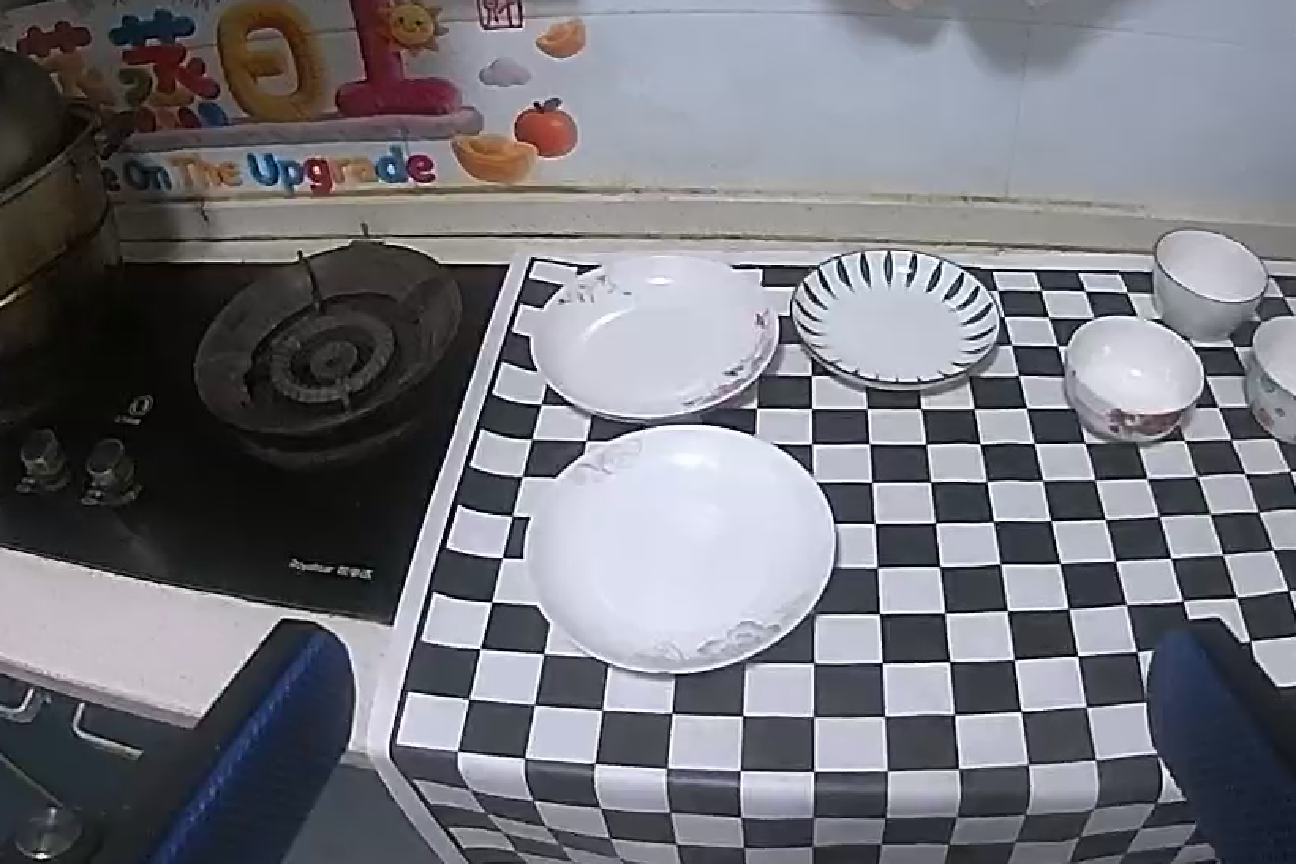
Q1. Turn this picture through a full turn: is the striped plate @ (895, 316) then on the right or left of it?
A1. Right.

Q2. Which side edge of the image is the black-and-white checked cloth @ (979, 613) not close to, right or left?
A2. Left.

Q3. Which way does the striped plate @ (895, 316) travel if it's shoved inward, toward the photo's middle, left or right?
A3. Left.

